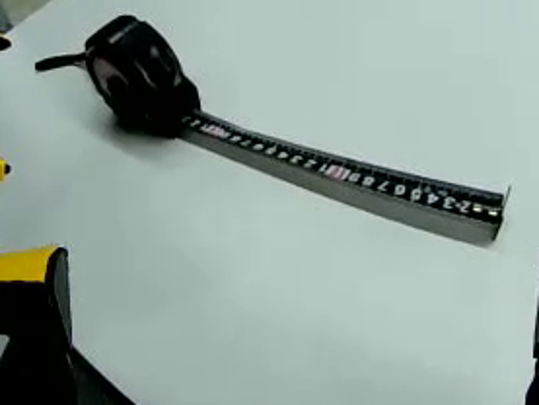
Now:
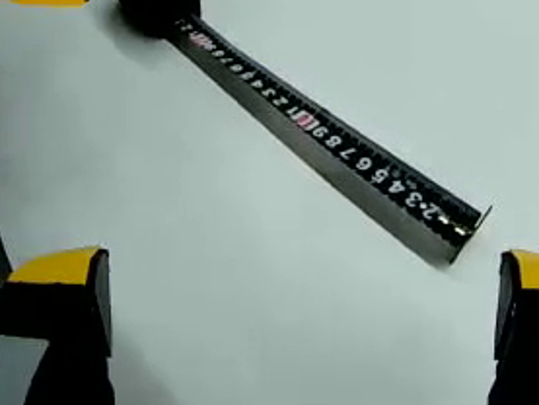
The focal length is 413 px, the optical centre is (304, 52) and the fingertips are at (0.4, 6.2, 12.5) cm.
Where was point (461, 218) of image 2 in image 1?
[490, 203]
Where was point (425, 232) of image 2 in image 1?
[466, 223]
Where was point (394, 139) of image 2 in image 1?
[411, 165]
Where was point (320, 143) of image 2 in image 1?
[357, 185]
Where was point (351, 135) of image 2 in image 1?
[380, 172]
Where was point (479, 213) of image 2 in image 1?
[502, 194]
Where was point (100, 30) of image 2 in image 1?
[106, 142]
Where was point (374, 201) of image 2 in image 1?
[416, 214]
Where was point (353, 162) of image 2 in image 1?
[391, 191]
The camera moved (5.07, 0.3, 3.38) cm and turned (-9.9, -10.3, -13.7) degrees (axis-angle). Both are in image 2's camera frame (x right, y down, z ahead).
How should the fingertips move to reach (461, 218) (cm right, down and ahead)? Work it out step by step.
Match in image 1: (490, 203)
Lens distortion: too large to triangulate
Depth by eye ≈ 16.0 cm
Right of the camera ≈ 6.8 cm
Down from the camera ≈ 7.2 cm
Offset = (right, down, depth) - fingertips = (6.8, 7.2, 16.0) - (0.4, 6.2, 12.5) = (6.4, 1.0, 3.5) cm
Would the fingertips close on that exact spot? no
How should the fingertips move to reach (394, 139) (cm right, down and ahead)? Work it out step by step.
Match in image 1: (411, 165)
Lens distortion: small
Without the rotation = (411, 165) rotated by (9.9, 10.3, 13.7) degrees = (466, 127)
Shift in x = 466 - 394 = 72 px
Pixels from centre = 466 - 304 = 162 px
Depth = (focal length · move right - pixels from centre · move ahead) / shift = (413 · 5.07 - 162 · 3.38) / 72 = (2093.91 - 547.56) / 72 = 1546.35 / 72 = 21.5 cm
Right of the camera ≈ 4.8 cm
Down from the camera ≈ 4.7 cm
Offset = (right, down, depth) - fingertips = (4.8, 4.7, 21.5) - (0.4, 6.2, 12.5) = (4.4, -1.5, 9.0) cm
Would the fingertips close on that exact spot? no
